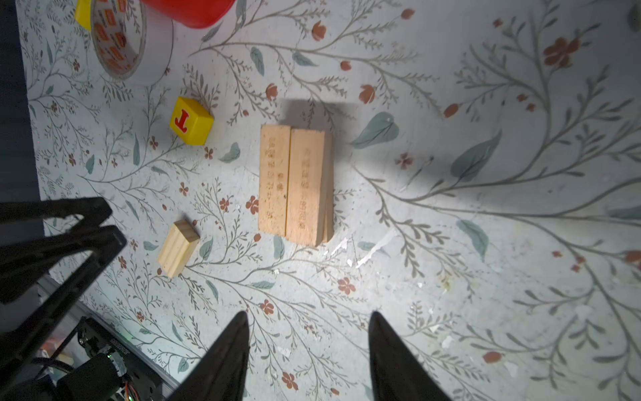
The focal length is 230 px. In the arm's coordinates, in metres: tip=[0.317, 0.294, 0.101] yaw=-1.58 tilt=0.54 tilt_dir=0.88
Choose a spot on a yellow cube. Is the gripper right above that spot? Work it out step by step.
Yellow cube: pixel (192, 121)
Going straight down, the gripper lands at: (355, 249)
Gap right in the picture ≈ -0.141 m
Gap up in the picture ≈ 0.096 m
Picture right, in the arm's axes = (cos(yaw), sin(yaw)) = (cos(-1.58), sin(-1.58)) = (-0.009, -1.000)
Picture up, in the arm's axes = (-sin(yaw), cos(yaw)) = (1.000, -0.009)
Move = gap right · picture right + gap up · picture up = -0.141 · (-0.009, -1.000) + 0.096 · (1.000, -0.009) = (0.097, 0.140) m
Goal = tip + move = (0.317, 0.294) + (0.097, 0.140) = (0.414, 0.434) m
Distance to move = √(0.097² + 0.140²) = 0.170 m
Lined up (within 0.02 m)? 0.170 ≥ 0.02, so no
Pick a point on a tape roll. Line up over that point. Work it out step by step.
Tape roll: pixel (132, 34)
Going straight down, the gripper lands at: (355, 249)
Gap right in the picture ≈ -0.242 m
Gap up in the picture ≈ 0.190 m
Picture right, in the arm's axes = (cos(yaw), sin(yaw)) = (cos(-1.58), sin(-1.58)) = (-0.009, -1.000)
Picture up, in the arm's axes = (-sin(yaw), cos(yaw)) = (1.000, -0.009)
Move = gap right · picture right + gap up · picture up = -0.242 · (-0.009, -1.000) + 0.190 · (1.000, -0.009) = (0.192, 0.240) m
Goal = tip + move = (0.317, 0.294) + (0.192, 0.240) = (0.509, 0.534) m
Distance to move = √(0.192² + 0.240²) = 0.307 m
Lined up to begin with (within 0.02 m)? 0.307 ≥ 0.02, so no
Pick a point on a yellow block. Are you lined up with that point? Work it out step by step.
Yellow block: pixel (83, 14)
Going straight down, the gripper lands at: (355, 249)
Gap right in the picture ≈ -0.279 m
Gap up in the picture ≈ 0.204 m
Picture right, in the arm's axes = (cos(yaw), sin(yaw)) = (cos(-1.58), sin(-1.58)) = (-0.009, -1.000)
Picture up, in the arm's axes = (-sin(yaw), cos(yaw)) = (1.000, -0.009)
Move = gap right · picture right + gap up · picture up = -0.279 · (-0.009, -1.000) + 0.204 · (1.000, -0.009) = (0.207, 0.277) m
Goal = tip + move = (0.317, 0.294) + (0.207, 0.277) = (0.524, 0.571) m
Distance to move = √(0.207² + 0.277²) = 0.346 m
Lined up (within 0.02 m)? 0.346 ≥ 0.02, so no
